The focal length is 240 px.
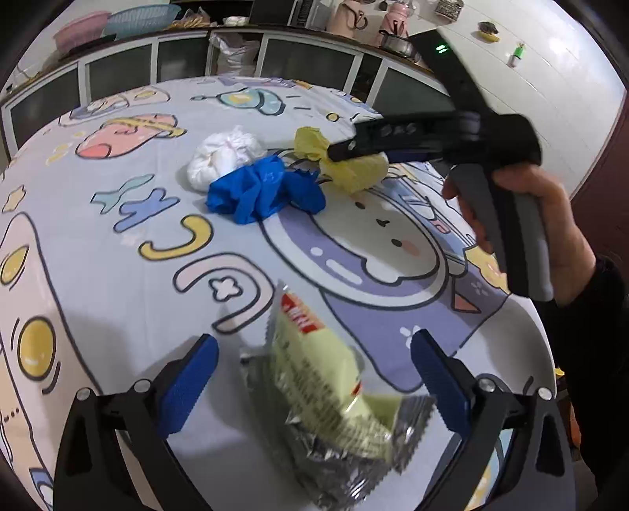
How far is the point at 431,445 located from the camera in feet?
0.33

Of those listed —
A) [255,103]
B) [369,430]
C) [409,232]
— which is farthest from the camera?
[255,103]

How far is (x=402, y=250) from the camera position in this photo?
200 millimetres

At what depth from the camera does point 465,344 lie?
0.15 meters

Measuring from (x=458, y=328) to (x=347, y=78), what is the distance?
133.2 cm

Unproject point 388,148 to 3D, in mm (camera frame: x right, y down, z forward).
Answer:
(49, -79, 141)

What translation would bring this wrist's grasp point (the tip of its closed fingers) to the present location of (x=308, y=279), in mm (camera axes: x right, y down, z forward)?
(-4, -27, 23)

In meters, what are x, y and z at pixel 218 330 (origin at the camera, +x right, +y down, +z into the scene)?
(-0.051, 0.033, 0.118)

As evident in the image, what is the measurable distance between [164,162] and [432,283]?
0.900ft

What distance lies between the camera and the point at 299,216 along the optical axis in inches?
7.48

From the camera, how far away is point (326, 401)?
0.208 ft

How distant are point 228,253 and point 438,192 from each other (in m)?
0.29

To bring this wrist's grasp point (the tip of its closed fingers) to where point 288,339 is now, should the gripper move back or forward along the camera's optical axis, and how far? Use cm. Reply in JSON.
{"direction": "back", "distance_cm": 5.0}

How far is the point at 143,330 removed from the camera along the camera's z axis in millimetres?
104

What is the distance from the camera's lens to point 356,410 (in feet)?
0.20

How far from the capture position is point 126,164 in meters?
0.18

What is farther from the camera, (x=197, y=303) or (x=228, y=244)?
(x=228, y=244)

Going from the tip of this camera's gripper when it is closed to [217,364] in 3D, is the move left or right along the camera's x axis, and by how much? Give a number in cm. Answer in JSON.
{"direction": "left", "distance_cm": 4.8}

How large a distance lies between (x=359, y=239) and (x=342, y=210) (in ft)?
0.11

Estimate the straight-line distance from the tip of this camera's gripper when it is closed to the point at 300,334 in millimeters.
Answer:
54

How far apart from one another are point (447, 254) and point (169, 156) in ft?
0.99

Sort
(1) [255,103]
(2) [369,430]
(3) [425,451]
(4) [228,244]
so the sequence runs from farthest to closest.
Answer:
(1) [255,103], (4) [228,244], (3) [425,451], (2) [369,430]

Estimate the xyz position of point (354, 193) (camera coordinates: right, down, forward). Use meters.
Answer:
(0.040, -0.075, 0.233)

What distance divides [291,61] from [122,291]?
4.887 ft

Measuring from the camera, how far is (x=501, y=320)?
0.589 feet

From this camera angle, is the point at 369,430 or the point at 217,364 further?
the point at 217,364
